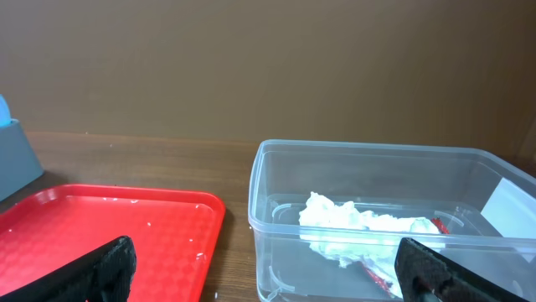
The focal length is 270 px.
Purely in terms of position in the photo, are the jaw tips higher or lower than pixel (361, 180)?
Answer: lower
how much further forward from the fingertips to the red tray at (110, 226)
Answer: 21.8 cm
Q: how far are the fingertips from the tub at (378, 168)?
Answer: 34.7 cm
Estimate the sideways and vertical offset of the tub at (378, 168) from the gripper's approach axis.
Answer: 16.4 cm right / 11.9 cm down
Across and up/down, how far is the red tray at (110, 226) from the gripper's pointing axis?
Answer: 21.3 cm left / 17.6 cm down
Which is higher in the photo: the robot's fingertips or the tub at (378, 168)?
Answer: the tub at (378, 168)
